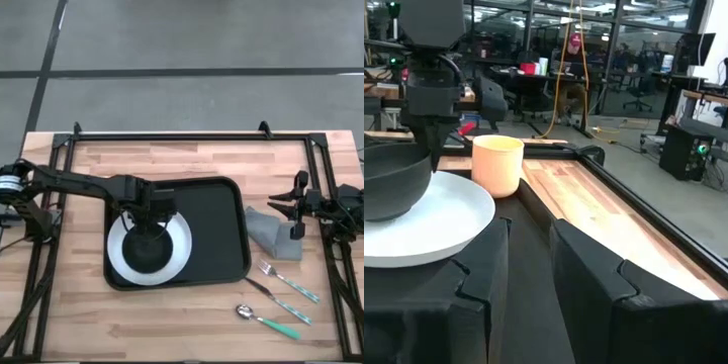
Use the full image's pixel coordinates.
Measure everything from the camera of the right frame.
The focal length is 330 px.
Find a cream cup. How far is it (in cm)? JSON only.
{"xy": [498, 165], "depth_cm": 53.7}
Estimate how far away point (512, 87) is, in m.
3.591
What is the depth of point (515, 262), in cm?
39.9
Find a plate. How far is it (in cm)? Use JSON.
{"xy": [427, 227], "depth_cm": 43.4}
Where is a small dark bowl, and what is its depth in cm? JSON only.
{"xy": [373, 184], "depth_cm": 36.0}
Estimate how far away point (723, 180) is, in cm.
300.2
